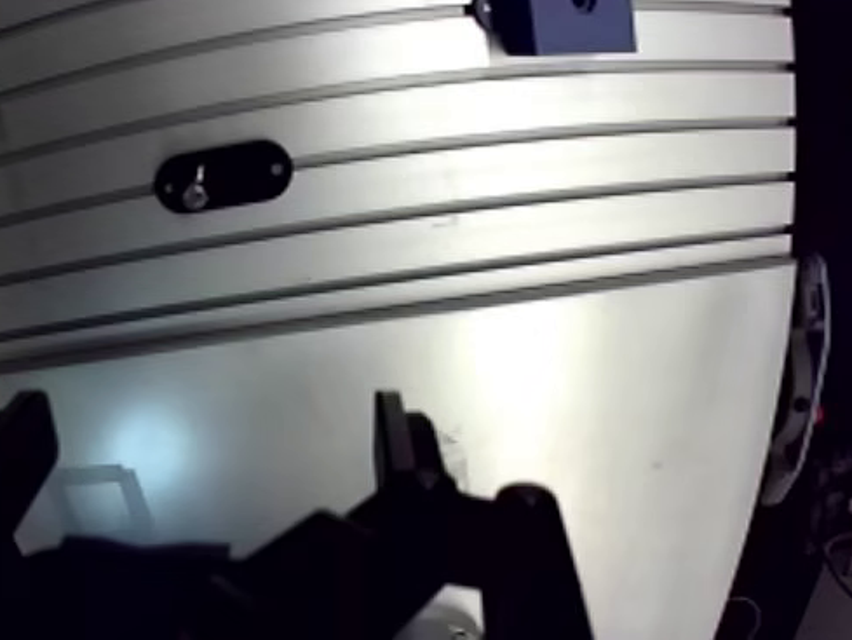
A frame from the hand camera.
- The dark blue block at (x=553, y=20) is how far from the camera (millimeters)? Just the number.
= 381
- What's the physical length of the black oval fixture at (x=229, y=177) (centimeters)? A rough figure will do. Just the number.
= 10
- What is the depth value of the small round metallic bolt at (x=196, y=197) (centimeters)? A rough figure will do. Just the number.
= 45
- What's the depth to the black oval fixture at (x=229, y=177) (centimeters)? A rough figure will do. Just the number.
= 47
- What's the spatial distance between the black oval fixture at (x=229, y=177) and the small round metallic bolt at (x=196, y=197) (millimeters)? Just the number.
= 40
